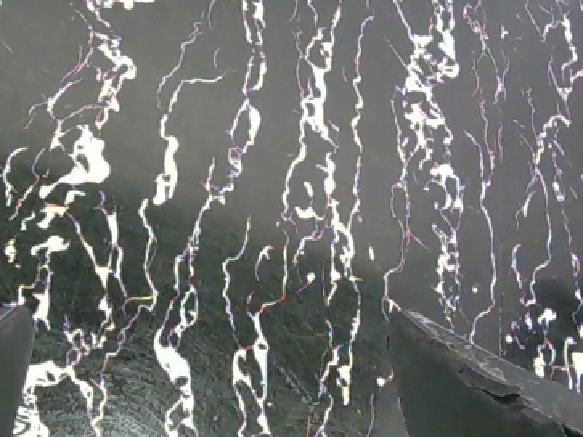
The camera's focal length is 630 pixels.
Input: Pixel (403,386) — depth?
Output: 14.4 cm, roughly.
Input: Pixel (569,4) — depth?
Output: 72.9 cm, roughly.
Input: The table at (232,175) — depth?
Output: 44.5 cm, roughly.
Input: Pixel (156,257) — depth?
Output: 39.7 cm, roughly.
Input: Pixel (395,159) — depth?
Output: 52.8 cm, roughly.
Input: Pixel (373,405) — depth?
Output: 44.3 cm, roughly.
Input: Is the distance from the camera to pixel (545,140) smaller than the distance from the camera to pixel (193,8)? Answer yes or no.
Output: No.
